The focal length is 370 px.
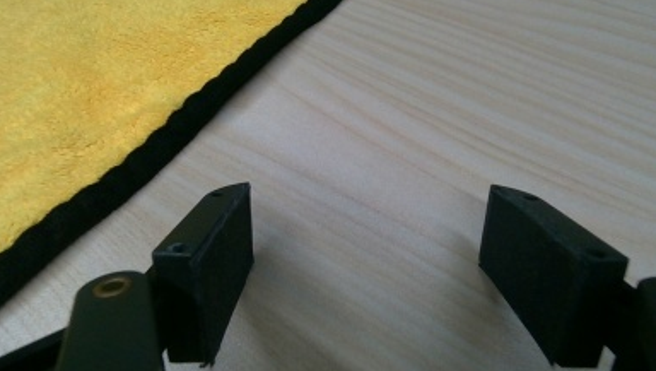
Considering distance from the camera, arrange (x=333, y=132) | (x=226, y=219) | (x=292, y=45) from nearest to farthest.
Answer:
(x=226, y=219)
(x=333, y=132)
(x=292, y=45)

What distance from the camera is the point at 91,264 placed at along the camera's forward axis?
0.349 feet

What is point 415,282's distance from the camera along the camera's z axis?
103 millimetres

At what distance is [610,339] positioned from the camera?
61 millimetres

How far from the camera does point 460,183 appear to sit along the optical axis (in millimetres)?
118

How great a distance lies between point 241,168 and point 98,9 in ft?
0.356

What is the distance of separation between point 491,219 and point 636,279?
53 mm

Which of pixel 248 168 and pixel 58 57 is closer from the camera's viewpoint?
pixel 248 168

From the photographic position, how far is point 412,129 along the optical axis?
5.10 inches

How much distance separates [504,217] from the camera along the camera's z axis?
82 mm

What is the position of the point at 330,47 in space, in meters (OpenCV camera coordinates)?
(0.001, -0.057, 0.152)

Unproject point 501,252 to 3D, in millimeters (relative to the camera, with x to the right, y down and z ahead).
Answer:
(39, 15, 84)

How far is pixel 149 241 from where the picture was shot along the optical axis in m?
0.110

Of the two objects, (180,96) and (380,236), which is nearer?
(380,236)

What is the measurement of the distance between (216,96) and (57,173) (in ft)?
0.187

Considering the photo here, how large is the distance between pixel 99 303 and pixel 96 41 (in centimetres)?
13.7

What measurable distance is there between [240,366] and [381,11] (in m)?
0.148

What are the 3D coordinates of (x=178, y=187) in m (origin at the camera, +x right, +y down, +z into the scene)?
(-0.048, 0.001, 0.119)

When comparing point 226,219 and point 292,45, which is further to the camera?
point 292,45

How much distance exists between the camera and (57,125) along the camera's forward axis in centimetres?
13.1

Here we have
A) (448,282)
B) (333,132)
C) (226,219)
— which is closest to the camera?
(226,219)

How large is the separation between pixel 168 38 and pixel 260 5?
41 mm

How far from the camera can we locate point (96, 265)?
0.349 ft
